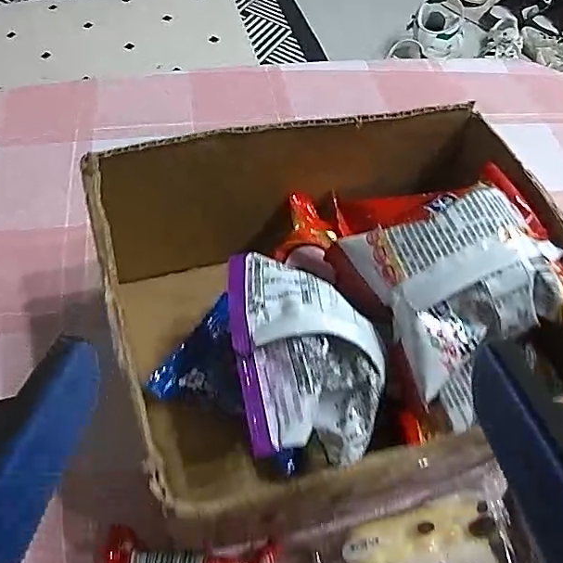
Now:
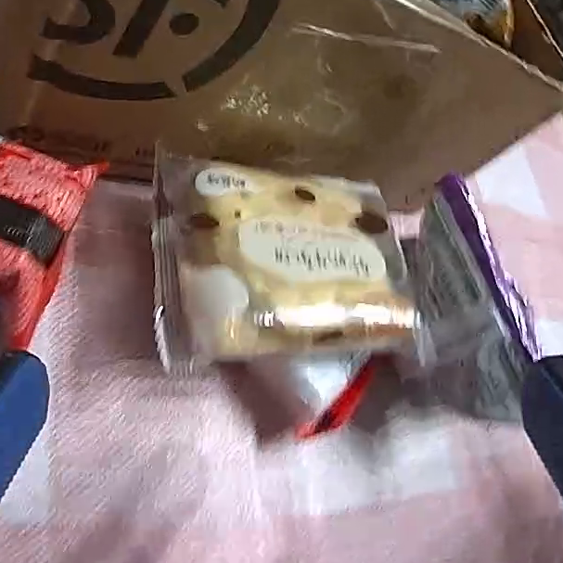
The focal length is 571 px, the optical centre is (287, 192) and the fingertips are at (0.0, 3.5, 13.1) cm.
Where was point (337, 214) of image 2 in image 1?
[452, 531]
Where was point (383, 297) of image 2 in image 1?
out of view
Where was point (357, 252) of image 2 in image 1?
[470, 561]
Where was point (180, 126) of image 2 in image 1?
[323, 498]
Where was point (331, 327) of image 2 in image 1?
out of view
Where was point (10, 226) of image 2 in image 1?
out of view
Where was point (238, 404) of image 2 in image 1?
out of view
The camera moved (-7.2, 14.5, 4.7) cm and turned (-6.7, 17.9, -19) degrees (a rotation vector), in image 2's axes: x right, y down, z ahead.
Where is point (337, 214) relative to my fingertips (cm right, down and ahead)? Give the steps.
In image 1: (452, 531)
Lens distortion: too large to triangulate
Depth by eye ≈ 22.7 cm
Right of the camera = (x − centre x) × depth ÷ focal length = (337 − 287) × 22.7 ÷ 571 = 2.0 cm
Down from the camera = (y − centre y) × depth ÷ focal length = (214 − 192) × 22.7 ÷ 571 = 0.9 cm
From the fingertips = (right, down, depth) − fingertips = (2.0, 0.9, 22.7) − (0.0, 3.5, 13.1) = (2.0, -2.6, 9.6) cm
Would closing now pinch that exact spot? no
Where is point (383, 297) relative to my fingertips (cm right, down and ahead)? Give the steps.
In image 1: out of view, so can't triangulate
Depth by eye ≈ 21.4 cm
Right of the camera = (x − centre x) × depth ÷ focal length = (383 − 287) × 21.4 ÷ 571 = 3.6 cm
Down from the camera = (y − centre y) × depth ÷ focal length = (297 − 192) × 21.4 ÷ 571 = 3.9 cm
From the fingertips = (right, down, depth) − fingertips = (3.6, 3.9, 21.4) − (0.0, 3.5, 13.1) = (3.6, 0.4, 8.3) cm
Would closing now pinch that exact spot? no
